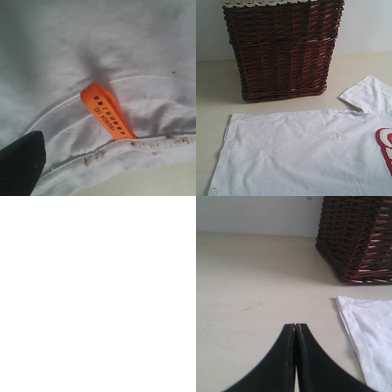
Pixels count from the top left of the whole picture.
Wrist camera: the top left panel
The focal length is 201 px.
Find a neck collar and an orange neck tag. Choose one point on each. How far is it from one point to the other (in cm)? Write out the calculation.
Neck collar: at (157, 143), depth ≈ 14.2 cm
Orange neck tag: at (106, 110), depth ≈ 12.6 cm
Gap in the image plane ≈ 4.2 cm
Depth gap = 14.2 − 12.6 = 1.6 cm
Straight-line distance = √(gap in the image plane² + depth gap²) = √(4.2² + 1.6²) = 4.5 cm
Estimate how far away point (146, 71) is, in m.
0.133
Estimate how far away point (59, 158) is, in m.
0.151
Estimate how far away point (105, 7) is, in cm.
12.3
